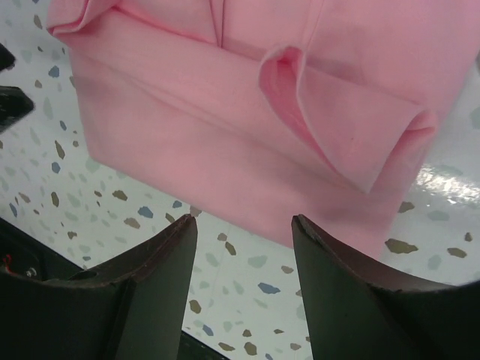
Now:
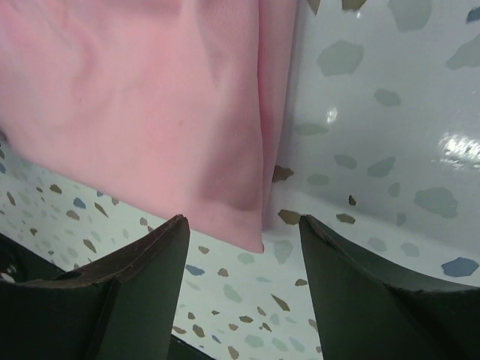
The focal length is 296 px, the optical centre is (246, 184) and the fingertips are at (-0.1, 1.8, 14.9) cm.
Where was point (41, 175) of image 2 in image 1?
[106, 179]
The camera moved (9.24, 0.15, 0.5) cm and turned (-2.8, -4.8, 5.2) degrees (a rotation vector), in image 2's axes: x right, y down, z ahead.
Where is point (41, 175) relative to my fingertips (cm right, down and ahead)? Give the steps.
Same point in image 1: (106, 179)
Lens distortion: small
Without the rotation = (106, 179) rotated by (2.8, 4.8, -5.2) degrees = (135, 176)
Disparity in x = 135 − 41 = 94 px
Pixels from centre = 135 − 246 = -111 px
Depth = (focal length × move right − pixels from centre × move ahead) / disparity = (296 × 9.24 − (-111) × 0.5) / 94 = (2735.04 − (-55.5)) / 94 = 2790.54 / 94 = 29.7 cm
Right of the camera ≈ -20.8 cm
Down from the camera ≈ -1.0 cm
Offset = (right, down, depth) − fingertips = (-20.8, -1.0, 29.7) − (-0.1, 1.8, 14.9) = (-20.7, -2.8, 14.8) cm
Would the fingertips close on that exact spot? no
